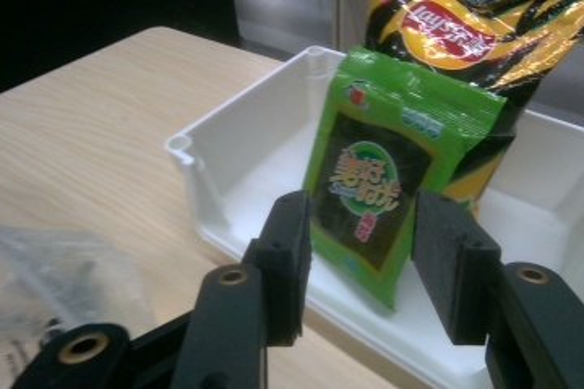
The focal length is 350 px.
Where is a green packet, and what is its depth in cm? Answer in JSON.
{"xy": [406, 117], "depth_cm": 20.7}
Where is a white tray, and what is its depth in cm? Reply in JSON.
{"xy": [558, 201], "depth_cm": 30.1}
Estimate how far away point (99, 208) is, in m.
0.323
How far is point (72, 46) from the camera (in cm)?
116.8
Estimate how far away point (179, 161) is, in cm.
25.2
